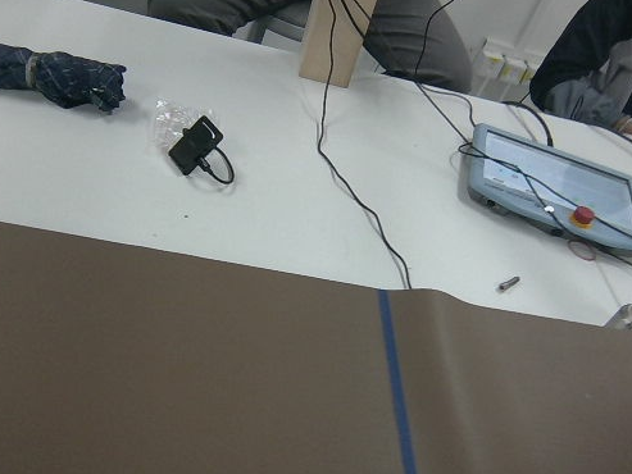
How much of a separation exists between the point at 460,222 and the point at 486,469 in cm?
47.9

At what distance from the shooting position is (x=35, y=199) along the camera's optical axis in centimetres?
70.1

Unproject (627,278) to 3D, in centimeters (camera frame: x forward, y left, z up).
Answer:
(89.4, -46.6, -6.3)

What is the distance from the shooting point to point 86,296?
489 mm

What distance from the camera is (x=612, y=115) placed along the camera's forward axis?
1.465 meters

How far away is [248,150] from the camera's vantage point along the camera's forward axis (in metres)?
0.882

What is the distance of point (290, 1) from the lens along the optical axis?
131.3 cm

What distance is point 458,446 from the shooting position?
477mm

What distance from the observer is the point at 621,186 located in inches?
40.73

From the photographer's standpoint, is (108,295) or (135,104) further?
(135,104)

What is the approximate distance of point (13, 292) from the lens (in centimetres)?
47.3

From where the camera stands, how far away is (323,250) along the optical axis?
766 millimetres

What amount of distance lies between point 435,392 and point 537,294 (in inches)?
14.50

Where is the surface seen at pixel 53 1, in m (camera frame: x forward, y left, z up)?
(1.054, 0.459, 0.411)

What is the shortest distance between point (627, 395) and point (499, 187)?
0.430 meters

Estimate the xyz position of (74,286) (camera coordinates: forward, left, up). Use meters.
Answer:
(0.493, 0.201, -0.041)

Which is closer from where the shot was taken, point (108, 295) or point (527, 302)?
point (108, 295)

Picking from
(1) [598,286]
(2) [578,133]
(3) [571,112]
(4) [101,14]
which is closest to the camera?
(1) [598,286]

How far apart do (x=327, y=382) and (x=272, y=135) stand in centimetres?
52.6

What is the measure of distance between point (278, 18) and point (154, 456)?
3.740 ft

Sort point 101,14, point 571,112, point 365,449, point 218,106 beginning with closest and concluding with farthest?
point 365,449 → point 218,106 → point 101,14 → point 571,112

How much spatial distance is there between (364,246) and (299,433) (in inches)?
14.92

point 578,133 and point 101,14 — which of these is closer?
point 101,14
